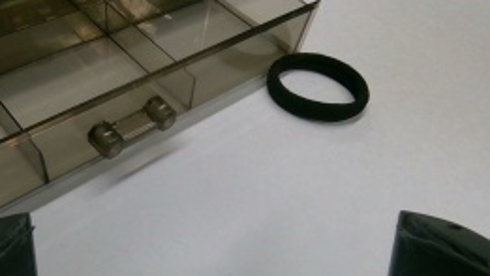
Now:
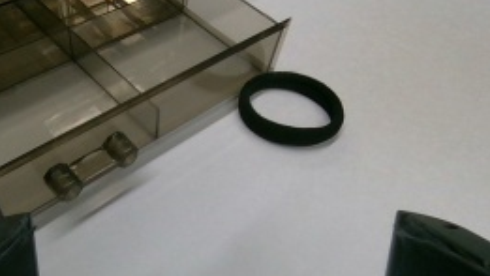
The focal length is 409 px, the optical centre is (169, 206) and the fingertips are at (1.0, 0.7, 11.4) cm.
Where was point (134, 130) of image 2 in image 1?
[169, 99]
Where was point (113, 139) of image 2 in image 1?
[153, 103]
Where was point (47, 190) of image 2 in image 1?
[90, 148]
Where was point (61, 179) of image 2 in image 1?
[104, 136]
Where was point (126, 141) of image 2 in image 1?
[165, 105]
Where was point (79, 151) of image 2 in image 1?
[120, 111]
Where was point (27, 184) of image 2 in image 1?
[71, 141]
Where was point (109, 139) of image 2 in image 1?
[149, 103]
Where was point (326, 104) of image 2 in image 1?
[351, 85]
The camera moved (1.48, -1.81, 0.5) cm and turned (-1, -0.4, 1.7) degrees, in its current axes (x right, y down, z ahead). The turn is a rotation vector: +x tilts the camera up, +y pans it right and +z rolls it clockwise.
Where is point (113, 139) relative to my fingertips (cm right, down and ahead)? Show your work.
In image 1: (153, 103)
Lens distortion: small
Without the rotation = (153, 103) rotated by (1, 0.4, -1.7) degrees = (153, 96)
Shift in y = 96 - 139 = -43 px
Pixels from centre = 96 - 206 = -110 px
Depth = (focal length × move down - pixels from centre × move ahead) / shift = (409 × (-1.81) - (-110) × 0.5) / (-43) = (-740.29 - (-55)) / (-43) = -685.29 / (-43) = 15.9 cm
Right of the camera = (x - centre x) × depth / focal length = (113 - 169) × 15.9 / 409 = -2.2 cm
Down from the camera = (y - centre y) × depth / focal length = (139 - 206) × 15.9 / 409 = -2.6 cm
From the fingertips = (right, down, depth) - fingertips = (-2.2, -2.6, 15.9) - (1.0, 0.7, 11.4) = (-3.2, -3.3, 4.5) cm
Between the fingers? no
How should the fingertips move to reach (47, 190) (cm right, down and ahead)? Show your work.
In image 1: (90, 148)
Lens distortion: small
Without the rotation = (90, 148) rotated by (1, 0.4, -1.7) degrees = (91, 143)
Shift in y = 143 - 190 = -47 px
Pixels from centre = 143 - 206 = -63 px
Depth = (focal length × move down - pixels from centre × move ahead) / shift = (409 × (-1.81) - (-63) × 0.5) / (-47) = (-740.29 - (-31.5)) / (-47) = -708.79 / (-47) = 15.1 cm
Right of the camera = (x - centre x) × depth / focal length = (47 - 169) × 15.1 / 409 = -4.5 cm
Down from the camera = (y - centre y) × depth / focal length = (190 - 206) × 15.1 / 409 = -0.6 cm
From the fingertips = (right, down, depth) - fingertips = (-4.5, -0.6, 15.1) - (1.0, 0.7, 11.4) = (-5.5, -1.3, 3.7) cm
Between the fingers? no
